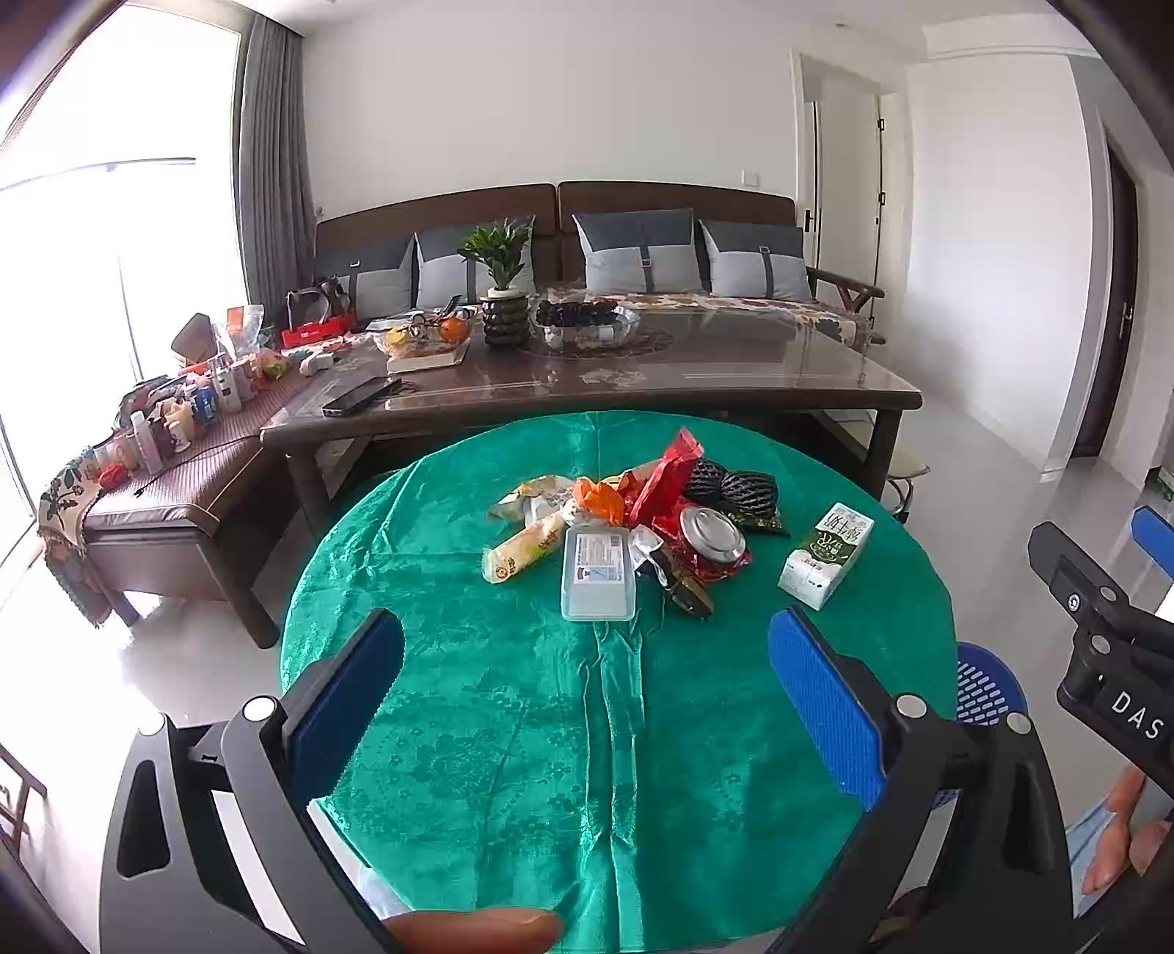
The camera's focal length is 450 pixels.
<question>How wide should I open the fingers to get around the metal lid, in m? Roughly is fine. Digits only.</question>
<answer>0.07</answer>
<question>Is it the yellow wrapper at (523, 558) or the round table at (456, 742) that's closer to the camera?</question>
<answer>round table</answer>
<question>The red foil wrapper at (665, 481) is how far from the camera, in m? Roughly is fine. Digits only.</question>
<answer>0.40</answer>
